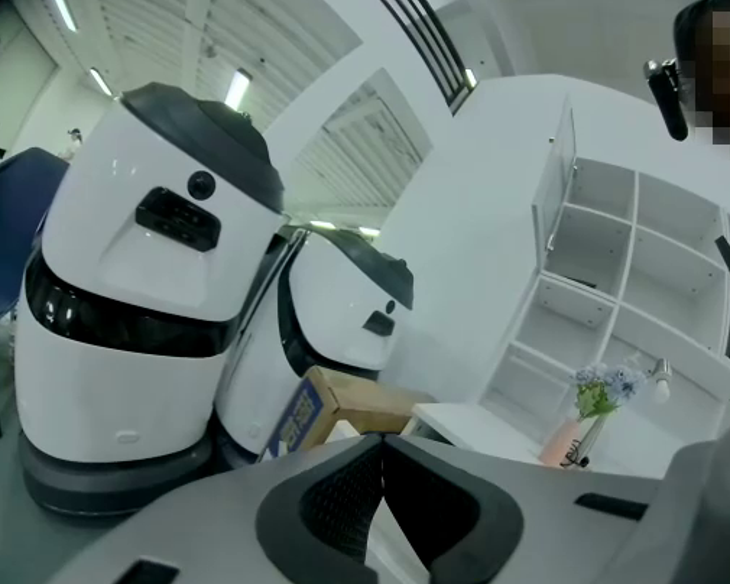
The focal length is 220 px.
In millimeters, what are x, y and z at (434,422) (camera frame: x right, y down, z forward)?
(115, 217, 312)

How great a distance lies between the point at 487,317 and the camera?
0.88m

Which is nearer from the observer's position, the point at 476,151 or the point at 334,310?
the point at 334,310

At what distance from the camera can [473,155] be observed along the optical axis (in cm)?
134.6

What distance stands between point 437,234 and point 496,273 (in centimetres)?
44.5

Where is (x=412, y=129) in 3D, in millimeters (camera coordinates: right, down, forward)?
(366, -1350, 1605)

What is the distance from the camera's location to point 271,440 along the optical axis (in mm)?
458

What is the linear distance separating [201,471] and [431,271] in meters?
1.33

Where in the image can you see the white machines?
[136,315]

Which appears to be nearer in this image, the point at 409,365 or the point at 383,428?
the point at 383,428

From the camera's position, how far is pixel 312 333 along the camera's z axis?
2.062 ft

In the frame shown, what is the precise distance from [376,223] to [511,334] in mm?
3688

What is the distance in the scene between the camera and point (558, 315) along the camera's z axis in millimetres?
661

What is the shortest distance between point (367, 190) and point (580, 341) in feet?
11.04

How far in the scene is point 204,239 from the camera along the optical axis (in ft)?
1.26

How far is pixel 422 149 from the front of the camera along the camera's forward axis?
5.773ft

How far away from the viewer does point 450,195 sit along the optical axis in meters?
1.32

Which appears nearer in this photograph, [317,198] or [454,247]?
[454,247]
